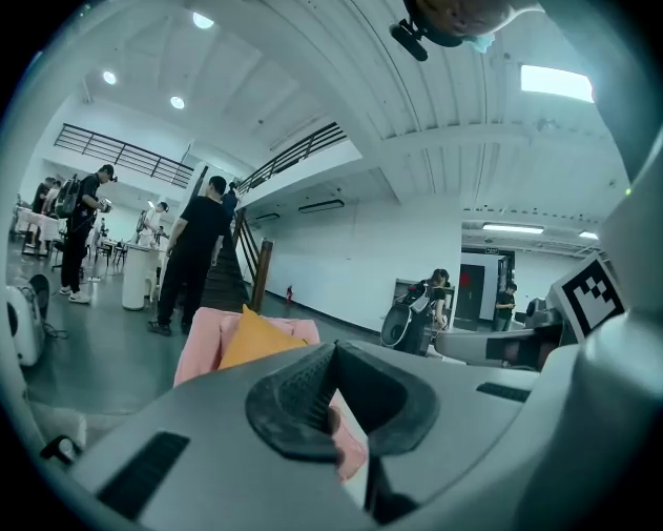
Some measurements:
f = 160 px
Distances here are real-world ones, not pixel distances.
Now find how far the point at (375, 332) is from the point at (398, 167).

Estimated: 8.8 feet.

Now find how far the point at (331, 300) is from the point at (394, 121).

Estimated: 10.1 feet.

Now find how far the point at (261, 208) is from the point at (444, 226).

Estimated: 15.0 feet.

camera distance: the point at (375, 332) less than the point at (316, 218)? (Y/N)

Y

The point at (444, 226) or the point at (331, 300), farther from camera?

It would be the point at (331, 300).

